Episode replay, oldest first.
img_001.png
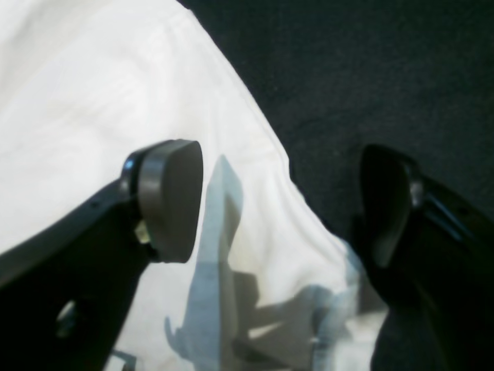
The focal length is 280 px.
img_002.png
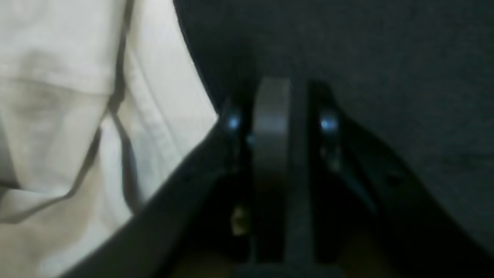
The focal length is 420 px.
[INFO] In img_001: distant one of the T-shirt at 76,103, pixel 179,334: the T-shirt at 76,103
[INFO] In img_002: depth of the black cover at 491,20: 6 inches
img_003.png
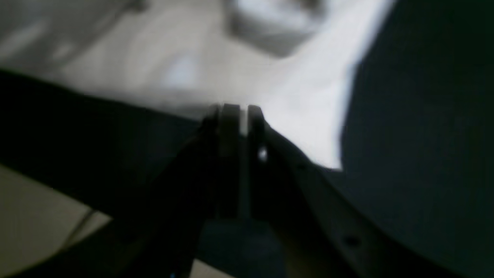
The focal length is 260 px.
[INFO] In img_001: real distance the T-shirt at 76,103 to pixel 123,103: 1 inch
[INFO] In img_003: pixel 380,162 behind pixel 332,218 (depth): 5 inches
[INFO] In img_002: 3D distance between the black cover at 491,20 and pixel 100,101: 6 inches
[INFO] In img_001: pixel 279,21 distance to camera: 5 inches
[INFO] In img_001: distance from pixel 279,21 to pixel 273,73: 1 inch
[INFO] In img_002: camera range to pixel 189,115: 6 inches
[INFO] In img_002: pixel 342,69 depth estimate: 6 inches
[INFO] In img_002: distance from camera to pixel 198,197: 3 inches
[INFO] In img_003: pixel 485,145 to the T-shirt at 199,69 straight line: 8 inches
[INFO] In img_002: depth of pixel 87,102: 6 inches
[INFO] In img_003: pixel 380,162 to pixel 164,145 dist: 6 inches
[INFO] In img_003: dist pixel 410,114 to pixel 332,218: 6 inches
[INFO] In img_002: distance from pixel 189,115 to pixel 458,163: 4 inches
